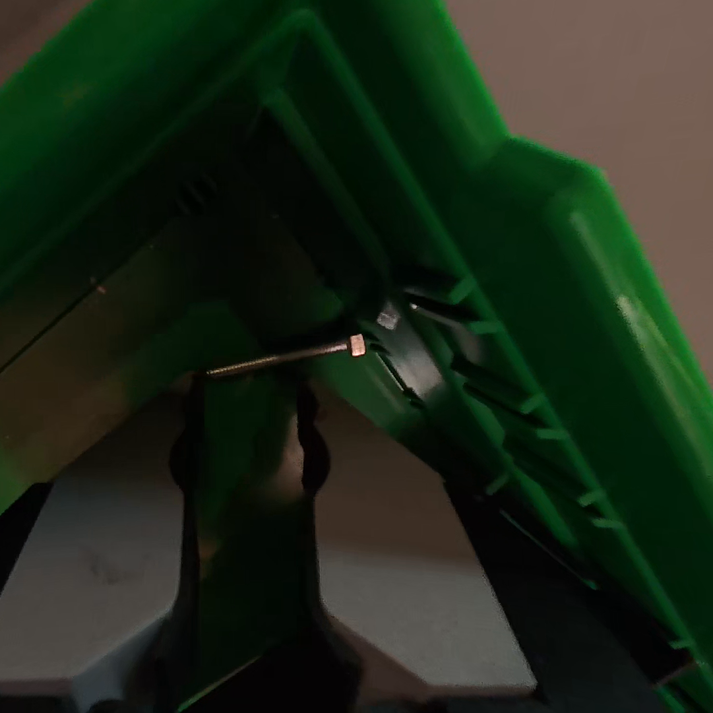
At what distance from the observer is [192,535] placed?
77 millimetres

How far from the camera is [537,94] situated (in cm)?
16.1

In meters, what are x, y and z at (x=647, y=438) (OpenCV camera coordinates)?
(0.035, 0.011, 0.075)

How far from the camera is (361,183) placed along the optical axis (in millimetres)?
93

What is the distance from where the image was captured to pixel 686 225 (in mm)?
184

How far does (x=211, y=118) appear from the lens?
0.08 meters

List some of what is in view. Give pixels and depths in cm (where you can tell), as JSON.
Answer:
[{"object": "thin bolt", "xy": [281, 360], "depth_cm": 15.3}, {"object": "green bin", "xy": [31, 219]}, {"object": "small nut", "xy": [388, 318]}]

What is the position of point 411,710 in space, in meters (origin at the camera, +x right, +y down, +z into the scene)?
(0.006, 0.043, 0.061)

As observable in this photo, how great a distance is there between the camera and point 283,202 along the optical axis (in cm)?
13.4

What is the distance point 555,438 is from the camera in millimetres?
95

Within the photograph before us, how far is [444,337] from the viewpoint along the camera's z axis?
11.0cm
